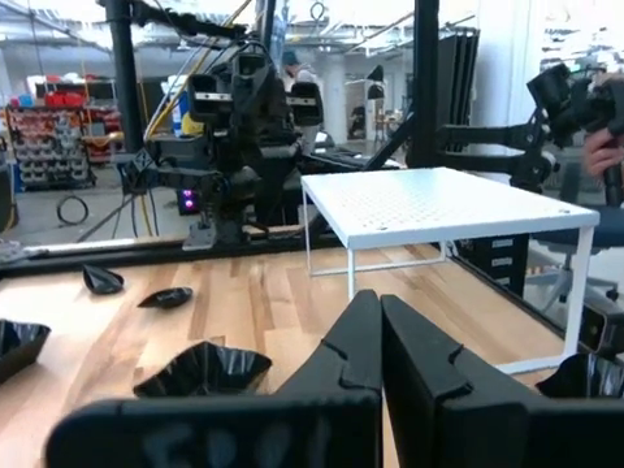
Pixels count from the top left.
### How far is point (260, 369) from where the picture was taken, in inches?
Roughly 15.1 in.

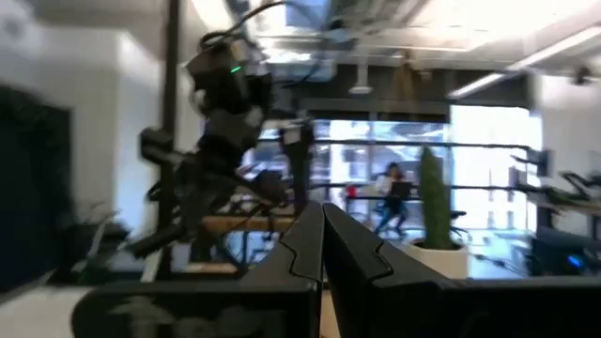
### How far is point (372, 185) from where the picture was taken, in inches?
Roughly 184.7 in.

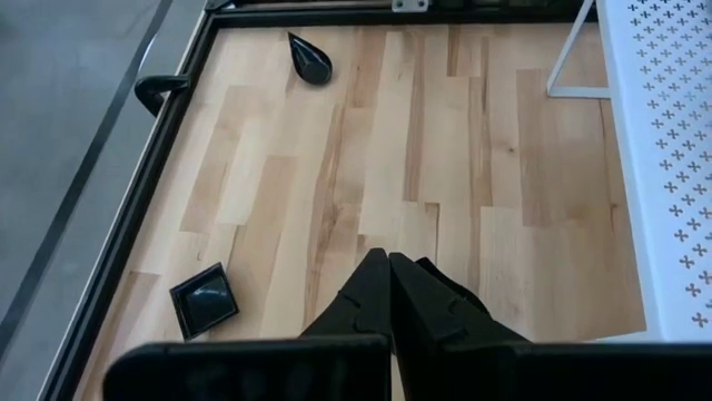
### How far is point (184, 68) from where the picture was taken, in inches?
Roughly 20.5 in.

